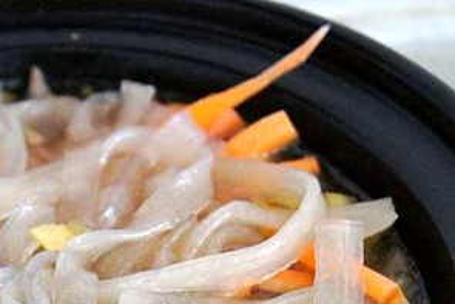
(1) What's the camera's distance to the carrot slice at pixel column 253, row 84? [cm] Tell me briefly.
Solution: Roughly 57.1 cm.
